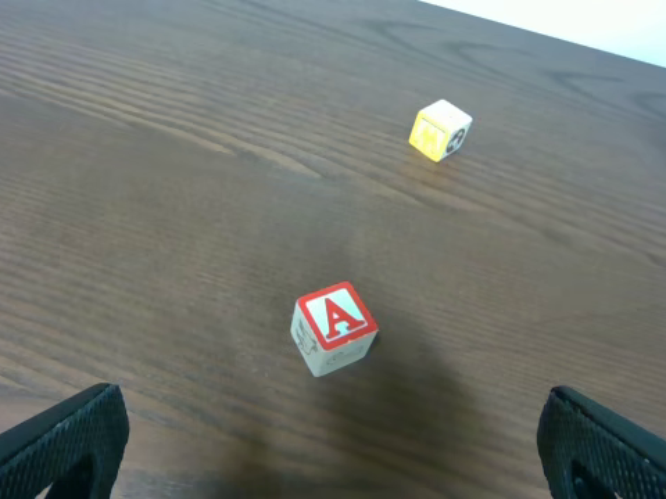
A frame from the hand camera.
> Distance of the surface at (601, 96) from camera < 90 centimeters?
yes
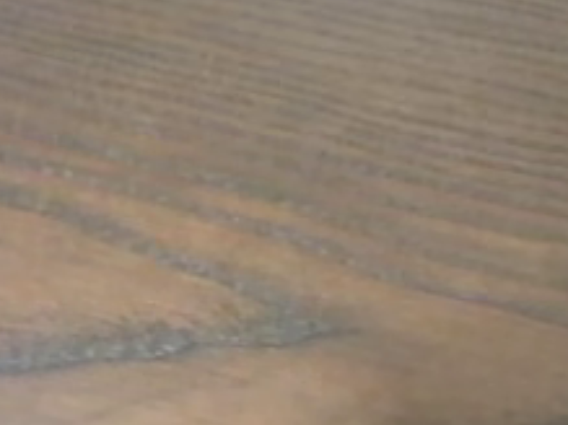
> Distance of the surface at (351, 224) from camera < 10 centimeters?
no
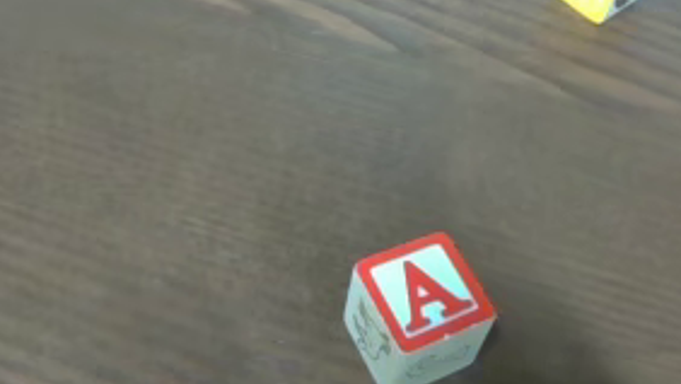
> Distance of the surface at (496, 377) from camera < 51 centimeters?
yes
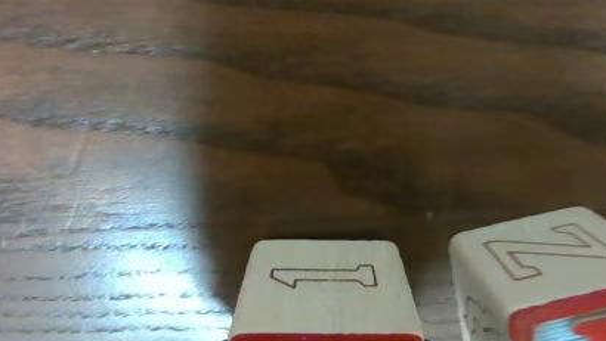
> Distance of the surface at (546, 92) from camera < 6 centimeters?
no
